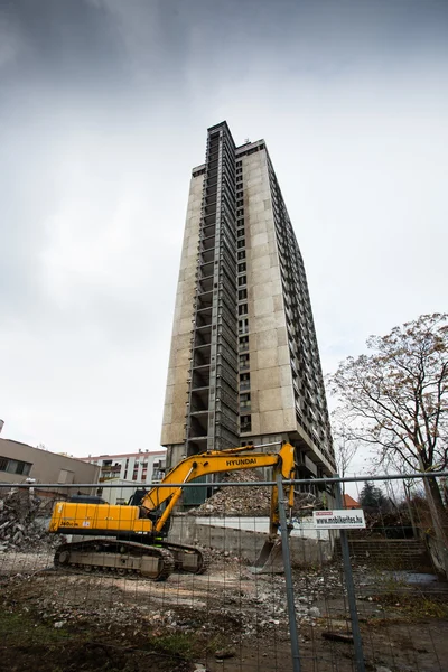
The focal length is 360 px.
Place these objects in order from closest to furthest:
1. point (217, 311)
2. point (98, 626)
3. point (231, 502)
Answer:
point (98, 626) → point (231, 502) → point (217, 311)

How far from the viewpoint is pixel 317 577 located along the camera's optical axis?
12016 mm

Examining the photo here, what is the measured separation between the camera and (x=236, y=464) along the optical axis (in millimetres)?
11266

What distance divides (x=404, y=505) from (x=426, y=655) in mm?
2102

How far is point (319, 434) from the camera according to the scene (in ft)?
171

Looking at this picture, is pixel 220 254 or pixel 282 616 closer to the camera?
pixel 282 616

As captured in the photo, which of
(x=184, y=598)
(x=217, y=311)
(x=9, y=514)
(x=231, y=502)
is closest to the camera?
(x=184, y=598)

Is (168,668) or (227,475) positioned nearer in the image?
(168,668)

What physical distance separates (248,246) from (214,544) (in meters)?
38.7

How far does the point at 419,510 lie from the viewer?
837 centimetres

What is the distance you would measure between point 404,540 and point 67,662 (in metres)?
5.35

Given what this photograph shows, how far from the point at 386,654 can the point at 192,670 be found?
119 inches

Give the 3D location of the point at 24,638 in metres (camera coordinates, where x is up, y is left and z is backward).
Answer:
(-4.55, 3.00, -5.39)

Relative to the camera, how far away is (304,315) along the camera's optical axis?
60.5 m

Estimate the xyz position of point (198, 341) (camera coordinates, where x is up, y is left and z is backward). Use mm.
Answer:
(-607, 3035, -43281)

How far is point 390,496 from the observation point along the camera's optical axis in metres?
5.50

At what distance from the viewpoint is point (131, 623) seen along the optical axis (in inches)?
247

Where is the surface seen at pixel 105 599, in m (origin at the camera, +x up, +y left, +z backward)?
(-5.84, 2.62, -7.95)

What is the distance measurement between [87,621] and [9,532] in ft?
51.1

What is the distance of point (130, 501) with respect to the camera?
14.0 metres

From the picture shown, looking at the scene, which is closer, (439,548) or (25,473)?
(439,548)

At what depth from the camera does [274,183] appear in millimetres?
59250

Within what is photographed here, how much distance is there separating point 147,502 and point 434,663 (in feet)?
29.9
